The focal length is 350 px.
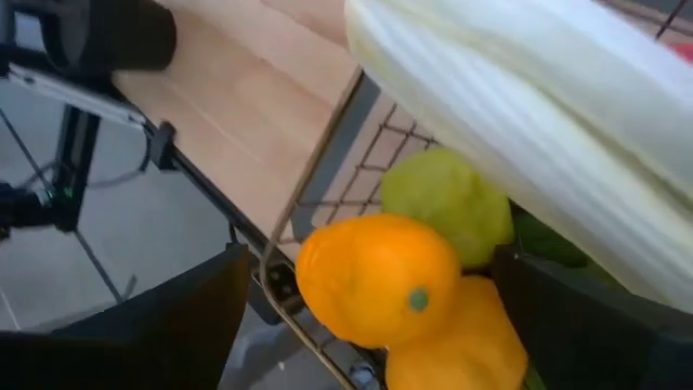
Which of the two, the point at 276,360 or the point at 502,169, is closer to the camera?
the point at 502,169

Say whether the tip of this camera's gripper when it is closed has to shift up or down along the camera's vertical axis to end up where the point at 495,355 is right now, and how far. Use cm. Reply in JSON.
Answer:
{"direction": "down", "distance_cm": 4.3}

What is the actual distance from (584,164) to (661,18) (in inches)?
6.92

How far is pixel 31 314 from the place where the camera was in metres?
2.863

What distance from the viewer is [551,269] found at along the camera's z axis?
0.085 metres

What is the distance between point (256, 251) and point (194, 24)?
10.59 inches

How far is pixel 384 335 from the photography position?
0.122m

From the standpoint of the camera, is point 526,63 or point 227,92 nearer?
point 526,63

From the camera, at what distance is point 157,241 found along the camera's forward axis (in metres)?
1.920

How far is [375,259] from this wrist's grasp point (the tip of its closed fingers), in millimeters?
14

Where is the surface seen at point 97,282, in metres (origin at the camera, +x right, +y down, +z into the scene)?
(-1.602, 0.544, 2.259)

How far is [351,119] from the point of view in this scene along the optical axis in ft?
0.977

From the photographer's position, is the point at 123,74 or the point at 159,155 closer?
the point at 159,155

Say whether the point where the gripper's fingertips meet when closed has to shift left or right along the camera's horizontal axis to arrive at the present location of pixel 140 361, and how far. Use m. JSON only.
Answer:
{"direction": "left", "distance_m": 0.043}

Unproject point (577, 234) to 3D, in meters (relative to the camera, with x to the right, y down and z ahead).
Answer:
(0.069, 0.011, 0.102)

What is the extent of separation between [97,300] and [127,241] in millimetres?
541

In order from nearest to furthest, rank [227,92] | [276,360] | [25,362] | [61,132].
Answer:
[25,362] → [227,92] → [61,132] → [276,360]

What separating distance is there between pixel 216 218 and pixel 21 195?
0.381 m

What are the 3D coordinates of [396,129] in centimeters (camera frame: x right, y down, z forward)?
(4.1, -5.4, 27.6)

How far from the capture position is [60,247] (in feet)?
8.281

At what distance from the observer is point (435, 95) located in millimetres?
105

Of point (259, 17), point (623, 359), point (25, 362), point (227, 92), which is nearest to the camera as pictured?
point (25, 362)

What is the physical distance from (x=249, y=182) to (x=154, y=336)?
318mm

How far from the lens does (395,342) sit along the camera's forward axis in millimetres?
127

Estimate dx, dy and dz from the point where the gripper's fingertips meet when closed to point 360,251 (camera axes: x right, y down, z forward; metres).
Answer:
(-0.005, 0.001, 0.017)

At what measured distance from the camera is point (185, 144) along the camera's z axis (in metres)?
0.422
